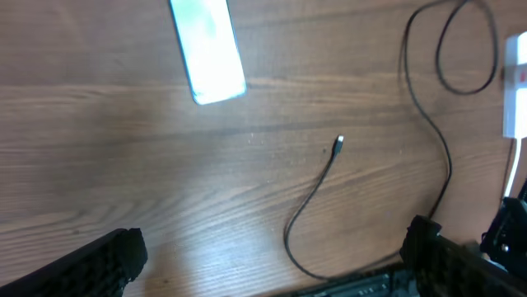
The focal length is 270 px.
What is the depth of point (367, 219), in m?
0.497
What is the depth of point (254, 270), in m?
0.444
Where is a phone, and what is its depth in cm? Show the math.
Position in the image: (202, 17)
Edge pixels: (182, 53), (235, 41)
Size in pixels = √((235 − 182)² + (53 − 41)²) = 54 px
Physical size ≈ 7.3 cm
Depth = focal length × physical size ÷ size in pixels = 270 × 7.3 ÷ 54 = 36.5 cm
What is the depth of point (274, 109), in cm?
40.7
